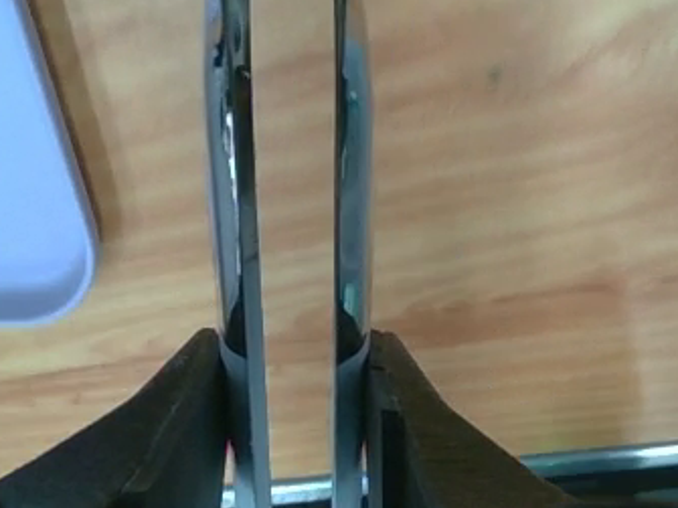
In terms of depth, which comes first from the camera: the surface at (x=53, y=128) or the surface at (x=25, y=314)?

the surface at (x=53, y=128)

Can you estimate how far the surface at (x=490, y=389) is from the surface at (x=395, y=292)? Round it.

5 cm

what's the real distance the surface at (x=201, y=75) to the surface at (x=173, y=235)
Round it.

6 cm

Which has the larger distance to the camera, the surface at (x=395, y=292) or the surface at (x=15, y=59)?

the surface at (x=395, y=292)

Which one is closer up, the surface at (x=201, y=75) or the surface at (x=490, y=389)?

the surface at (x=201, y=75)

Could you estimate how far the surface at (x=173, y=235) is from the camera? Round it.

28 cm

